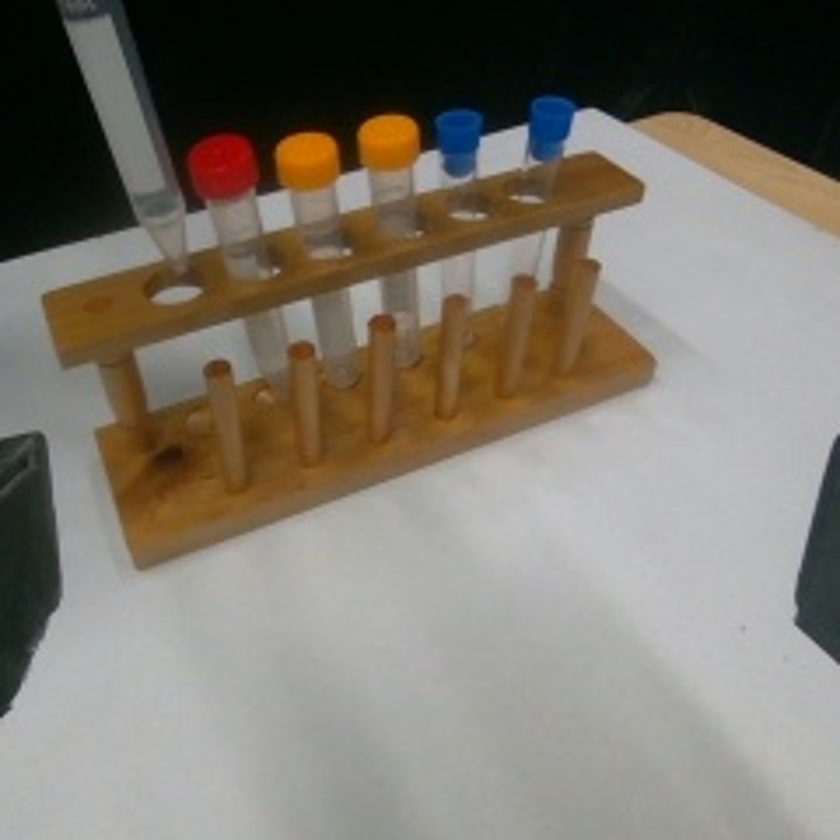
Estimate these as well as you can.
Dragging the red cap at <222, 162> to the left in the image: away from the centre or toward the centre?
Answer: away from the centre
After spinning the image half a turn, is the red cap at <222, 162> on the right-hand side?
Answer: yes
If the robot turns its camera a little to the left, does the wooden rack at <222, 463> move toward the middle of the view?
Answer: yes
